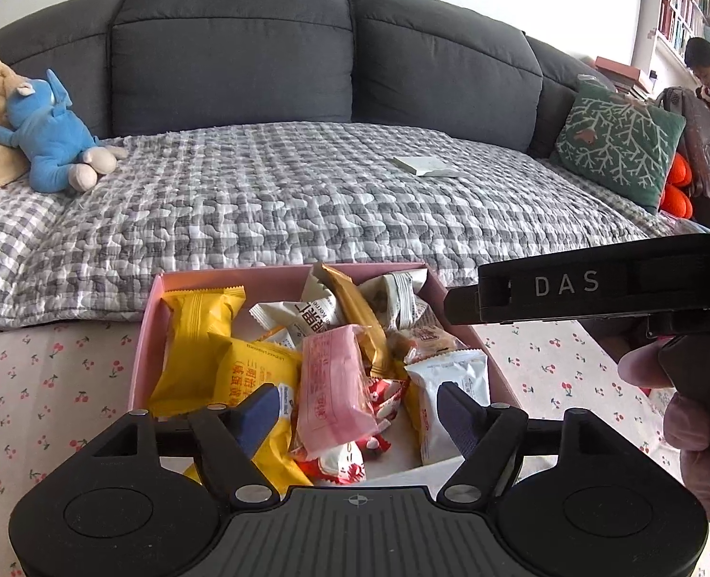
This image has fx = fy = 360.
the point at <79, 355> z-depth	0.246 m
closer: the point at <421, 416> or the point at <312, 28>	the point at <421, 416>
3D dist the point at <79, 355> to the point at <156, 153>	0.411 m
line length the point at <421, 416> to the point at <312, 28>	0.827 m
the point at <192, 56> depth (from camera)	0.572 m
